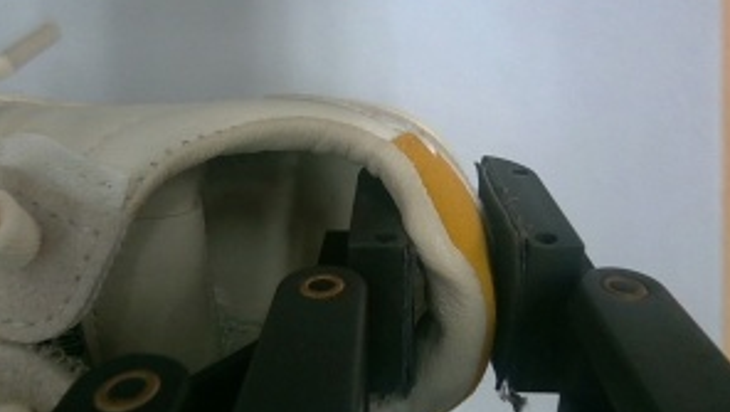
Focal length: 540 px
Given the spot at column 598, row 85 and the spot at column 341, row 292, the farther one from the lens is the spot at column 598, row 85.
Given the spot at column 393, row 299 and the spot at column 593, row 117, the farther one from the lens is the spot at column 593, row 117.
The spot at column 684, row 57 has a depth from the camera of 15.6 centimetres.
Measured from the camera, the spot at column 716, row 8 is 15.6 centimetres away.
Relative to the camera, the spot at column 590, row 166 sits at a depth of 15.7 centimetres.
